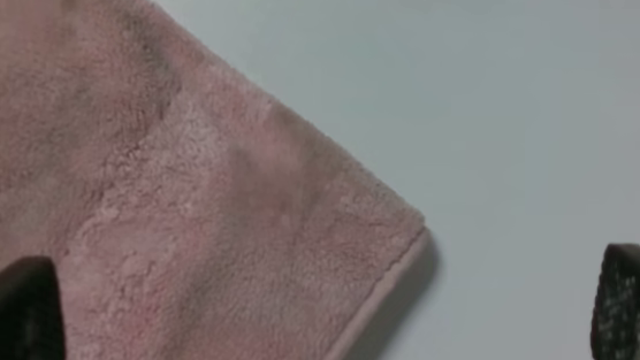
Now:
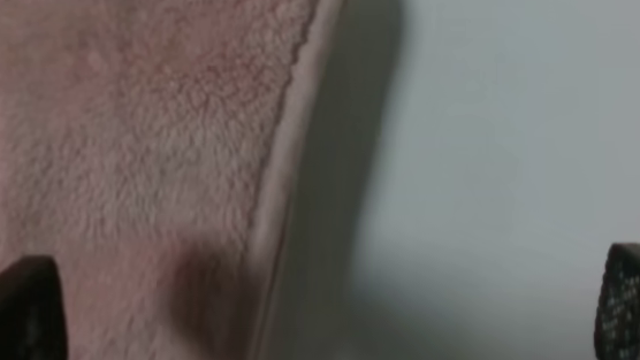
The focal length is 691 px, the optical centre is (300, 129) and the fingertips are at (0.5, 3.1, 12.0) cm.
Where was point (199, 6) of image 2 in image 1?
[351, 217]
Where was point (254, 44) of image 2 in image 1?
[373, 250]
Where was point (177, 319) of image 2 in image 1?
out of view
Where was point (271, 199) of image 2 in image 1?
[345, 339]
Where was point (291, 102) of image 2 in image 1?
[377, 290]
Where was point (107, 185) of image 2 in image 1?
[259, 289]
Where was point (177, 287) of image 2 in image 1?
out of view
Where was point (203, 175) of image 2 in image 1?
[316, 308]
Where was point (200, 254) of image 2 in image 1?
[292, 354]
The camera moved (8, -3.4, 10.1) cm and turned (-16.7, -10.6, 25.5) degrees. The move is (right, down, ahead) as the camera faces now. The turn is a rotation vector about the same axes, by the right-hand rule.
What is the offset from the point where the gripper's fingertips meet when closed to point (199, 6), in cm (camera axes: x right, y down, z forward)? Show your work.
Match in image 1: (351, 217)
Lens distortion: small
Without the rotation = (351, 217) rotated by (16.7, 10.6, -25.5) degrees = (470, -42)
Parallax in x = 470 − 199 = 271 px
Pixels from centre = 470 − 300 = 170 px
Depth = (focal length × move right − pixels from centre × move ahead) / parallax = (691 × 8 − 170 × 10.1) / 271 = (5528 − 1717) / 271 = 3811 / 271 = 14.1 cm
Right of the camera = (x − centre x) × depth / focal length = (199 − 300) × 14.1 / 691 = -2.1 cm
Down from the camera = (y − centre y) × depth / focal length = (6 − 129) × 14.1 / 691 = -2.5 cm
Offset = (right, down, depth) − fingertips = (-2.1, -2.5, 14.1) − (0.5, 3.1, 12.0) = (-2.6, -5.6, 2.1) cm
Would the fingertips close on that exact spot? no
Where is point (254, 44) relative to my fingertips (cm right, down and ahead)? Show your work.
Match in image 1: (373, 250)
Lens distortion: small
Without the rotation = (373, 250) rotated by (16.7, 10.6, -25.5) degrees = (505, -20)
Parallax in x = 505 − 254 = 251 px
Pixels from centre = 505 − 300 = 205 px
Depth = (focal length × move right − pixels from centre × move ahead) / parallax = (691 × 8 − 205 × 10.1) / 251 = (5528 − 2070.5) / 251 = 3457.5 / 251 = 13.8 cm
Right of the camera = (x − centre x) × depth / focal length = (254 − 300) × 13.8 / 691 = -0.9 cm
Down from the camera = (y − centre y) × depth / focal length = (44 − 129) × 13.8 / 691 = -1.7 cm
Offset = (right, down, depth) − fingertips = (-0.9, -1.7, 13.8) − (0.5, 3.1, 12.0) = (-1.4, -4.8, 1.8) cm
Would the fingertips close on that exact spot? no
